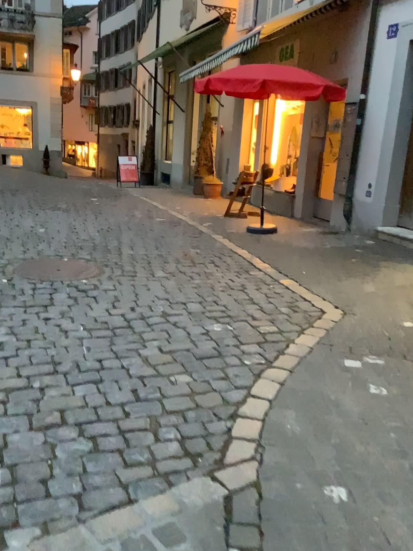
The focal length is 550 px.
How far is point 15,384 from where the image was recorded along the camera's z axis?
9.20ft

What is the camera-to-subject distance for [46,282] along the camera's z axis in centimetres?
451

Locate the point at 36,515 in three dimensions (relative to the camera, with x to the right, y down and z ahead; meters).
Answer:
(-0.59, 0.83, 1.90)

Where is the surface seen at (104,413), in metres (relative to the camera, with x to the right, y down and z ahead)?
(-0.49, 0.66, 2.63)

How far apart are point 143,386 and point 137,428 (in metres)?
0.42

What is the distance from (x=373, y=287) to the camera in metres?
4.85

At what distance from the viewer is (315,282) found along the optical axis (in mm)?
4984

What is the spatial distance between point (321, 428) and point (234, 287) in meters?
2.27

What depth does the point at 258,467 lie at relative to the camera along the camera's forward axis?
2.26 m

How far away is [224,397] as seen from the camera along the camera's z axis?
2.87 m

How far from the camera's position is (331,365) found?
330 centimetres

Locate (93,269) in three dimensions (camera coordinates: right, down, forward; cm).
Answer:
(-101, -6, 494)

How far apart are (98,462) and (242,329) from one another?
1.78 metres

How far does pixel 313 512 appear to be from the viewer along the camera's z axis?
6.57 ft

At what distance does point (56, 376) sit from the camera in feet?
9.63

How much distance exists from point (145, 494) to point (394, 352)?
2.06m
